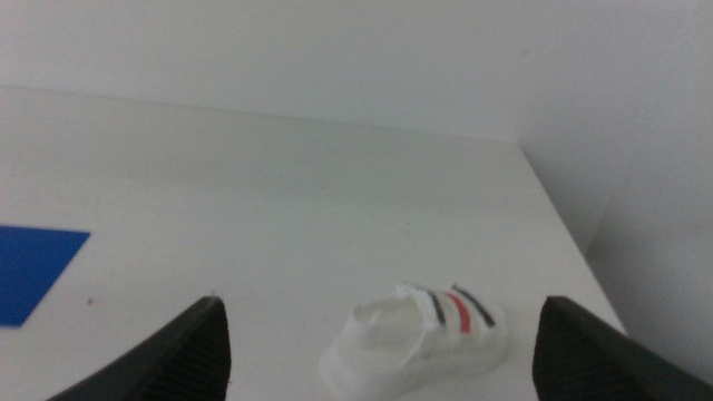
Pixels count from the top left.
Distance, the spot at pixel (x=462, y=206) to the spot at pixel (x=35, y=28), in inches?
20.5
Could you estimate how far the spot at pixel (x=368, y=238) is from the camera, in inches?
16.9
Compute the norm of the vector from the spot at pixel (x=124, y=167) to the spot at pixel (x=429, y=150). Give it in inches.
13.3
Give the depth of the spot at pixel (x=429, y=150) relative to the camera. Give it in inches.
23.8
